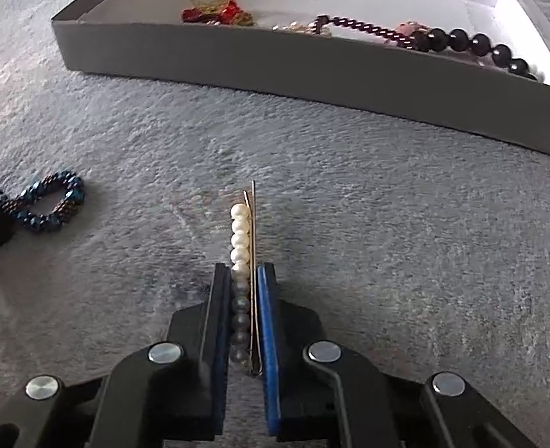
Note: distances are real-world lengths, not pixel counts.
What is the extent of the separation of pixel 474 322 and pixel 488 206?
5.2cm

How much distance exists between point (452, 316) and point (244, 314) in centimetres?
6.6

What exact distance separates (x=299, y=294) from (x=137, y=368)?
0.060 m

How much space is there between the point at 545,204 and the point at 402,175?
69 mm

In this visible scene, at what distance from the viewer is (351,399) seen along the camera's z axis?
0.229 feet

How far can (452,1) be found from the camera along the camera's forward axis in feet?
0.857

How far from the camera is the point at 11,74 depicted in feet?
0.713

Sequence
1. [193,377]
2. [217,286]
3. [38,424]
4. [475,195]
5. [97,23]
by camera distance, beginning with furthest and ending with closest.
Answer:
1. [97,23]
2. [475,195]
3. [217,286]
4. [193,377]
5. [38,424]

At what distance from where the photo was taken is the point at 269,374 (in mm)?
80

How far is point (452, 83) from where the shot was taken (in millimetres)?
150

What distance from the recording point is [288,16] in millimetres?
242

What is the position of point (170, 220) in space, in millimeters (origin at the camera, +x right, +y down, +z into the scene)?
(-38, -1, 140)

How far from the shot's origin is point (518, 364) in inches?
4.09

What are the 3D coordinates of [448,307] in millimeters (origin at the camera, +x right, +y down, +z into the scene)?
(57, 28, 119)

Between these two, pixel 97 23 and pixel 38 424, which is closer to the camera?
pixel 38 424

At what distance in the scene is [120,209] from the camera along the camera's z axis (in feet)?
0.471

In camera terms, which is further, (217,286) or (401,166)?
(401,166)

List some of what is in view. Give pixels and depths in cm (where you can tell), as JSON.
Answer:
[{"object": "pearl hair pin", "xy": [242, 249], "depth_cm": 12.6}, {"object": "dark bead strand", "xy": [456, 41]}]
